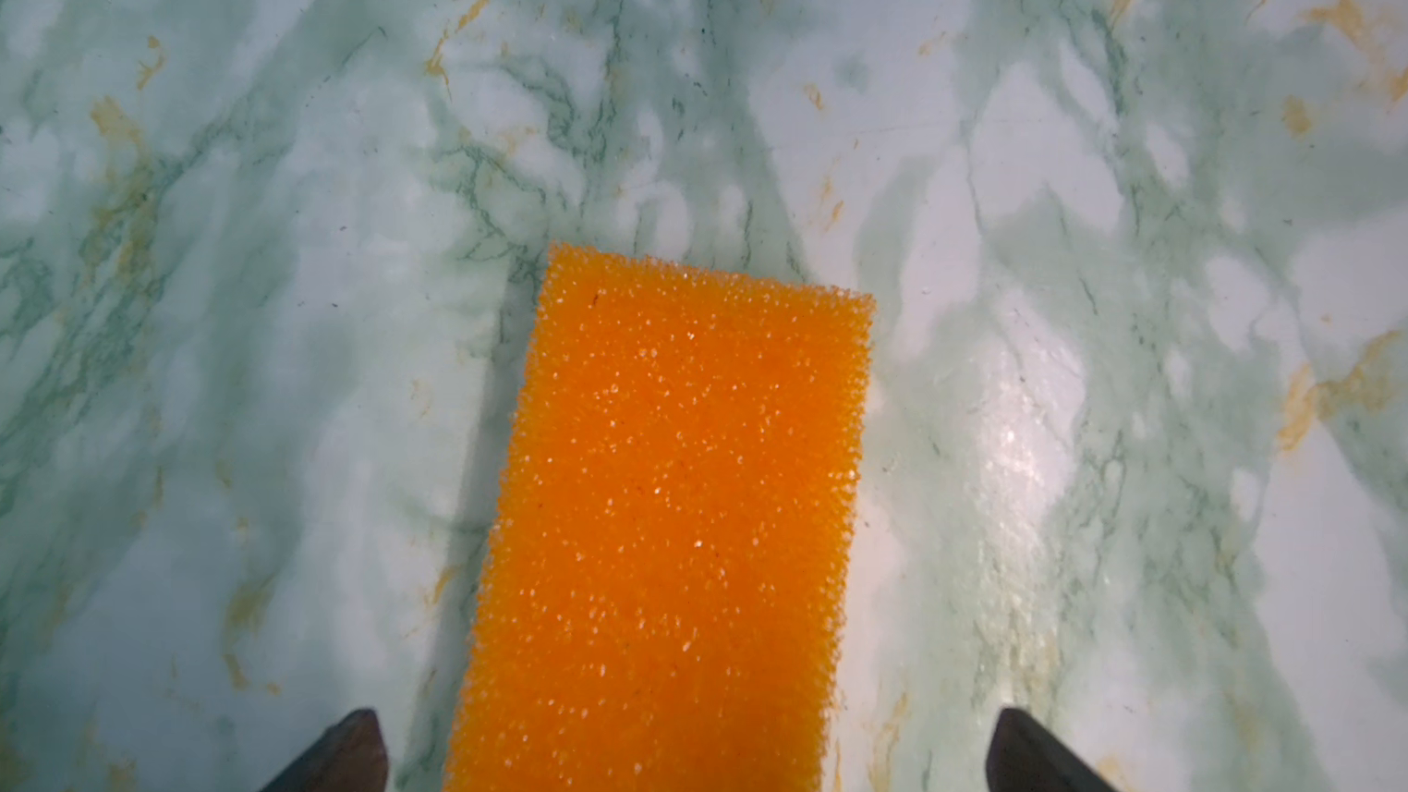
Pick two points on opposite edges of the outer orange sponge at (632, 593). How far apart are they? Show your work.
Physical size ≈ 6.8 cm
Endpoints: (485, 568), (838, 629)
Size in the image = √((838 - 485)² + (629 - 568)²) = 358 px
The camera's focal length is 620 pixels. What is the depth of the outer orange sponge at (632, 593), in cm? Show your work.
Depth = focal length · physical size / size in the image = 620 · 6.8 / 358 = 11.8 cm
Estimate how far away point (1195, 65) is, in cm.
16.0
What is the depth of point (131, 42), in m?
0.156
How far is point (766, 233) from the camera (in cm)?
15.0
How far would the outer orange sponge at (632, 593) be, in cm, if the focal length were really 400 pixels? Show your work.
Depth = focal length · physical size / size in the image = 400 · 6.8 / 358 = 7.6 cm
